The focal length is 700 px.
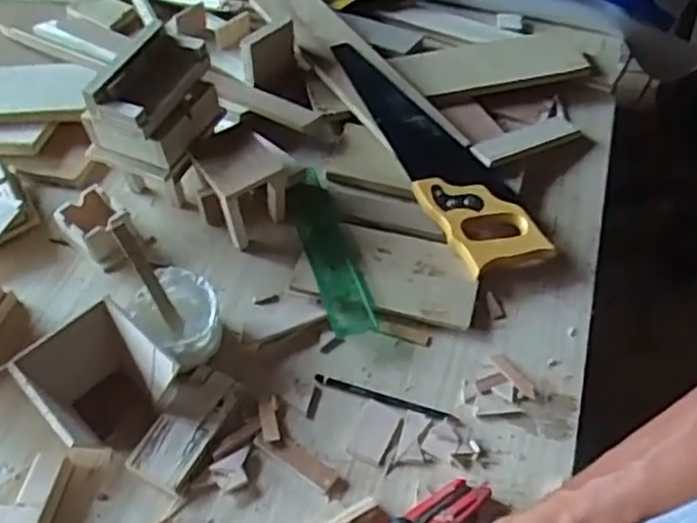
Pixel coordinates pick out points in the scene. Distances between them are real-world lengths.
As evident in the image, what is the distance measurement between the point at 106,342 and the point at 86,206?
0.724 feet

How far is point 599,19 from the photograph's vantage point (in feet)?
3.548

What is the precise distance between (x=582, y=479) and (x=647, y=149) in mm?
1624

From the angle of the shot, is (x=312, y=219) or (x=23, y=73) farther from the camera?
(x=23, y=73)

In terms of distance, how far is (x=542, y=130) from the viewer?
36.10 inches

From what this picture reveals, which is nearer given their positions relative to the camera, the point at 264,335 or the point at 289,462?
the point at 289,462

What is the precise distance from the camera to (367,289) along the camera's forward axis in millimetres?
734

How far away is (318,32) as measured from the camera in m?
0.993

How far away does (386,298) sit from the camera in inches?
28.99

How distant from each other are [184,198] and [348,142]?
219mm

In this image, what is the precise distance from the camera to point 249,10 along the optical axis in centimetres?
104.5

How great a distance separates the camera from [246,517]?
610 millimetres

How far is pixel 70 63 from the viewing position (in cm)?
99.3

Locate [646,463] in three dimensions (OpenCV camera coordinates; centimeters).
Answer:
(17.4, 11.8, 41.6)

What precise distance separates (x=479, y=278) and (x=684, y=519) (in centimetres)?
39.9

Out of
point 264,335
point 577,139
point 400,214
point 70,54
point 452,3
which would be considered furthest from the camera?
point 452,3

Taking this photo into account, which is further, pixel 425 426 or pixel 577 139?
pixel 577 139

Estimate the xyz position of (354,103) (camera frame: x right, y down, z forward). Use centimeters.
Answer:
(0.8, -20.8, 92.1)

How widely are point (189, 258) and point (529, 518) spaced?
510mm

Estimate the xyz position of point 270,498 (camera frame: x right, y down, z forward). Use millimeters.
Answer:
(-69, 209, 620)

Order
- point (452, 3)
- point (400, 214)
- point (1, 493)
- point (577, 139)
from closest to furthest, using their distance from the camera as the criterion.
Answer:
point (1, 493) → point (400, 214) → point (577, 139) → point (452, 3)

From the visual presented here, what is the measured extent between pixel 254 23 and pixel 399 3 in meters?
0.230

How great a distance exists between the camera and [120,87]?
0.741 meters
